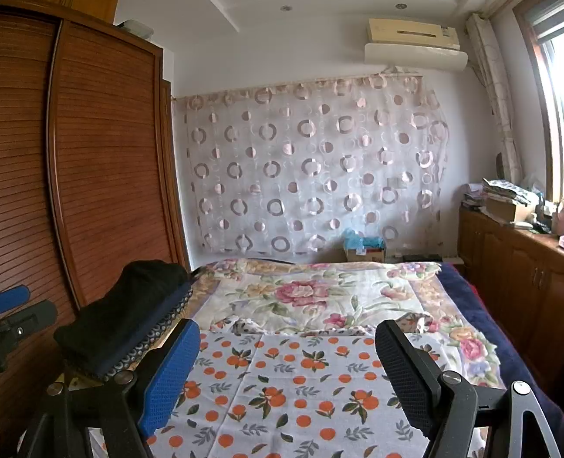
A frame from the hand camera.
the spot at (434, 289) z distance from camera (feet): 3.3
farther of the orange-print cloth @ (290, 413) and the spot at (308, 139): spot at (308, 139)
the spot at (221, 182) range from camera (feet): 6.8
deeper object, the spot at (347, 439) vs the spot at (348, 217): spot at (348, 217)
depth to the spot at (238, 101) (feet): 6.2
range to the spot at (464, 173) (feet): 5.5
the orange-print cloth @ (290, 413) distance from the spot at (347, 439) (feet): 0.3
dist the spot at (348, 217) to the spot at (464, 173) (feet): 3.2
